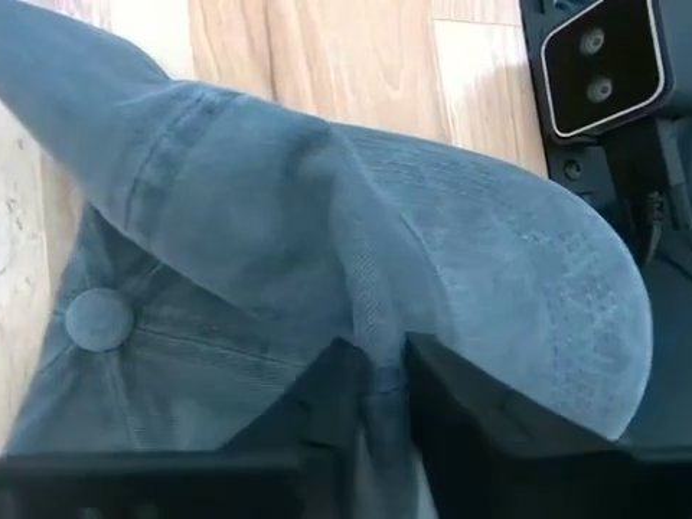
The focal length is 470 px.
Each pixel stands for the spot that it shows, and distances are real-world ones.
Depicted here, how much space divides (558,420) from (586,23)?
0.539 feet

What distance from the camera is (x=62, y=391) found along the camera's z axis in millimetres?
124

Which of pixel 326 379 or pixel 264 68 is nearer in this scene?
pixel 326 379

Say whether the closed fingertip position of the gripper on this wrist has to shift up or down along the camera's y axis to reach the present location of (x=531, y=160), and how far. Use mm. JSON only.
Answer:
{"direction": "up", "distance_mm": 61}

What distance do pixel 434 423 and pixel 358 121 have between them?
119 millimetres

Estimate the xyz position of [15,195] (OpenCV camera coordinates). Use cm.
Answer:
(-9.6, -1.9, 13.1)

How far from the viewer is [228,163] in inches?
4.39

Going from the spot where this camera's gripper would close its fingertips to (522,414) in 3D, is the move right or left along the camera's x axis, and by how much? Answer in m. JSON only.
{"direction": "right", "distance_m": 0.018}

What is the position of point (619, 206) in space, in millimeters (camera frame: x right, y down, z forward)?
(110, -21, 190)

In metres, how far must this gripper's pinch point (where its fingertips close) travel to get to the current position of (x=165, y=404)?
0.064

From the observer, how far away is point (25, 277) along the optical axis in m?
0.130

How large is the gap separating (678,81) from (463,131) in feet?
0.228

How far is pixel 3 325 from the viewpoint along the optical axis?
0.414 feet

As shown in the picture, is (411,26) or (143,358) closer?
(143,358)

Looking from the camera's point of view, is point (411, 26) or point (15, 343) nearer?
point (15, 343)

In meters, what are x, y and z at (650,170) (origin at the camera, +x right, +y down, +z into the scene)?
(0.109, -0.032, 0.168)

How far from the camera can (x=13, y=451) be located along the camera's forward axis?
120 millimetres

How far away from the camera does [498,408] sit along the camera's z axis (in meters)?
0.069

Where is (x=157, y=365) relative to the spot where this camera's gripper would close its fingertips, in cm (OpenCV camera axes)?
(-6.0, 1.0, 1.9)

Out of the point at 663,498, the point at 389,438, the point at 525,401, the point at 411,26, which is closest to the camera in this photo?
the point at 663,498

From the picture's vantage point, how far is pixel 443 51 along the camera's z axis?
187 mm

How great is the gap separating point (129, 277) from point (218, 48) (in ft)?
0.273

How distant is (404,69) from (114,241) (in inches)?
4.80

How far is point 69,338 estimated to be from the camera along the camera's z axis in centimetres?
12.6

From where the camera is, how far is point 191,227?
0.370 feet

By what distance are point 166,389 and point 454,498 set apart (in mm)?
86

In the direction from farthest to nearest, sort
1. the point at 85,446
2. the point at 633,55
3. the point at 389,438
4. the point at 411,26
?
1. the point at 411,26
2. the point at 633,55
3. the point at 85,446
4. the point at 389,438
